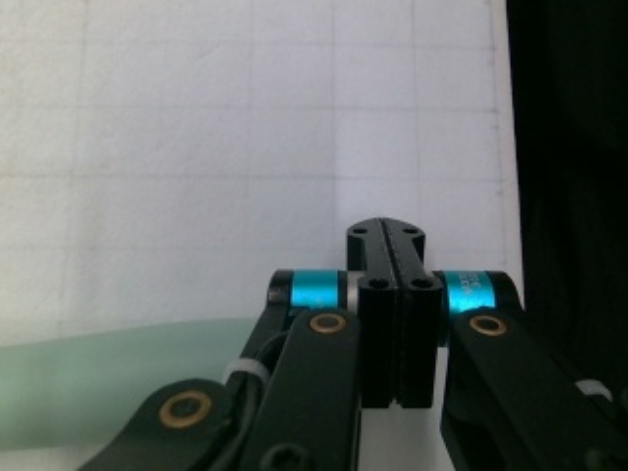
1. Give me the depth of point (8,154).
Around 123 millimeters
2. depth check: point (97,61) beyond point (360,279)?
Yes
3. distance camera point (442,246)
Around 115 millimeters
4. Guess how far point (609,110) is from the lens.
Around 232 millimeters
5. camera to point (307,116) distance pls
Around 121 millimeters
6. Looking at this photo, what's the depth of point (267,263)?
Around 116 millimeters
